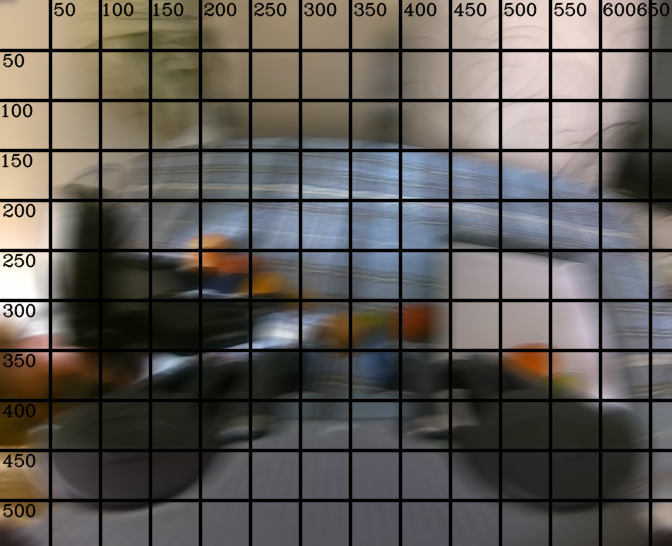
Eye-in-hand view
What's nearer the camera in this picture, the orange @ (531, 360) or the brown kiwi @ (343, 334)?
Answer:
brown kiwi
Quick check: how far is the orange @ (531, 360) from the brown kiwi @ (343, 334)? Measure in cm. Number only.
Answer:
16.6
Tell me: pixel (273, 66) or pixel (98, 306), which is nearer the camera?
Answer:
pixel (98, 306)
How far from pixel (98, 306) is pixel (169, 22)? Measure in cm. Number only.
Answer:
52.8
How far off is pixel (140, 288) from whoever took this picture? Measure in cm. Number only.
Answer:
17.7
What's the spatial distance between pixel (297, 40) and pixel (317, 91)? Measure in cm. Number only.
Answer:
10.8
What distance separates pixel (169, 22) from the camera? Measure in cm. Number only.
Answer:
36.5
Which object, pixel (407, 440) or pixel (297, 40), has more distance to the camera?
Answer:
pixel (297, 40)
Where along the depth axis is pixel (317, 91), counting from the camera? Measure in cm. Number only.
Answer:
52.1
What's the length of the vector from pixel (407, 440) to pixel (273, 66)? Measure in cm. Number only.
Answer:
61.1
